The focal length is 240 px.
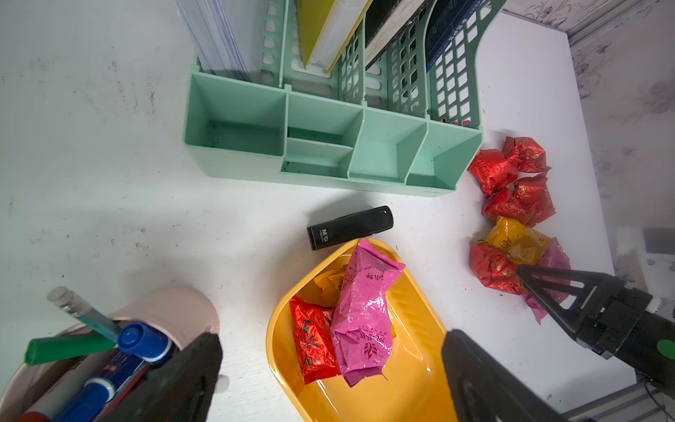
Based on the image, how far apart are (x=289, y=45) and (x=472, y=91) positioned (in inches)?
10.03

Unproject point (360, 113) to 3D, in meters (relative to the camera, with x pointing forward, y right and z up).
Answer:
(0.256, 0.029, 0.096)

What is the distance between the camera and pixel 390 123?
28.0cm

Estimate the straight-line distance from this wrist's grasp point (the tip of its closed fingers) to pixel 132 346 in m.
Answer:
0.129

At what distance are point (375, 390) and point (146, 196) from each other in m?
0.348

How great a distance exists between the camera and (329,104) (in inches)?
9.65

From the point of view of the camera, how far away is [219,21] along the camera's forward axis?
20.6cm

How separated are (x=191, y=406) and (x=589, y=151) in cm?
76.7

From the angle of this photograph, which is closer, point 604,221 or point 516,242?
point 516,242

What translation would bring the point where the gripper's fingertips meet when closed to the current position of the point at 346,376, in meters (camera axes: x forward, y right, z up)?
(0.117, 0.011, -0.092)

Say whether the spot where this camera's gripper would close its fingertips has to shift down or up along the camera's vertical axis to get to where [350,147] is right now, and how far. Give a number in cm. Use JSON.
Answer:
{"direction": "up", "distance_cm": 11.6}

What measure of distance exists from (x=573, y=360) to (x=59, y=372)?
676 mm

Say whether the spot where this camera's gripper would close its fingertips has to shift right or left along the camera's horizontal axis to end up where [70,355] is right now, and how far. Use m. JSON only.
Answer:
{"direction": "left", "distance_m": 0.152}

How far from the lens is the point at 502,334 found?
37.7 cm

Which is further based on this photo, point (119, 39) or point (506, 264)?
point (506, 264)

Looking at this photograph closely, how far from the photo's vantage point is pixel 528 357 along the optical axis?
386mm

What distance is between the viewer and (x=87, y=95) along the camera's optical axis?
0.254 m

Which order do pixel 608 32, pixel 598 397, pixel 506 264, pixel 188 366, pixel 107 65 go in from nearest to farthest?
pixel 188 366, pixel 107 65, pixel 506 264, pixel 598 397, pixel 608 32

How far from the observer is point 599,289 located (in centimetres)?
25.2

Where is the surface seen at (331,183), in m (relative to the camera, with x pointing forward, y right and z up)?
(0.298, -0.003, 0.030)

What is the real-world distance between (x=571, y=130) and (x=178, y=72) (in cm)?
73.2

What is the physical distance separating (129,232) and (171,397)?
0.250m

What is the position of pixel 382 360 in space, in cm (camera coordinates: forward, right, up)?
(23.4, 4.8, -14.2)

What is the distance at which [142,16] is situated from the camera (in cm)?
28.2

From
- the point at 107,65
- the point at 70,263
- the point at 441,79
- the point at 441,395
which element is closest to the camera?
the point at 70,263

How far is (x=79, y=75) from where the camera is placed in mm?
255
